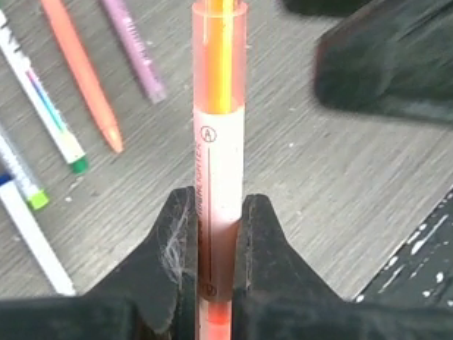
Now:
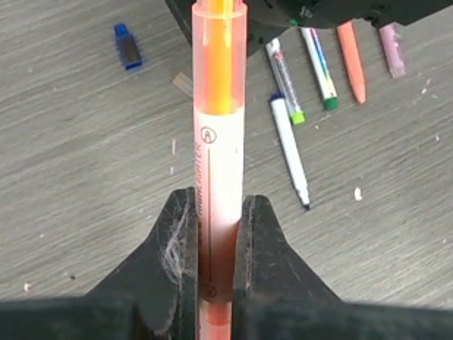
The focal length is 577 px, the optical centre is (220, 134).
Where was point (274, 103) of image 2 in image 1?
[2, 188]
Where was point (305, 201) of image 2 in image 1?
hidden
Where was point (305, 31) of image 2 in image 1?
[20, 75]
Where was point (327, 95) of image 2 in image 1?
[74, 155]
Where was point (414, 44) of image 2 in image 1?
[172, 49]
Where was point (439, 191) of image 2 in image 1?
hidden
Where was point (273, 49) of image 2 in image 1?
out of view
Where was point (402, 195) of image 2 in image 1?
hidden
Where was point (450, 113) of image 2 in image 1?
hidden
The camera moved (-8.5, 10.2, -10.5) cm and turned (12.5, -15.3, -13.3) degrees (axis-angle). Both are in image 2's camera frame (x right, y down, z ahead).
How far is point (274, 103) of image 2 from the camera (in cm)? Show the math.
Match in image 1: (2, 188)
Lens distortion: small
Corrected for the turn = (2, 188) rotated by (-12.5, 15.3, 13.3) degrees = (140, 278)
Shift in y = 278 - 103 = 175 px
Pixels from centre = 278 - 134 = 144 px
Depth = (focal length · move down - pixels from centre · move ahead) / shift = (577 · 10.2 - 144 · (-10.5)) / 175 = (5885.4 - (-1512)) / 175 = 7397.4 / 175 = 42.3 cm
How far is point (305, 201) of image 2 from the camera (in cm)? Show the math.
Match in image 1: hidden, so can't triangulate
Depth by eye ≈ 40.8 cm
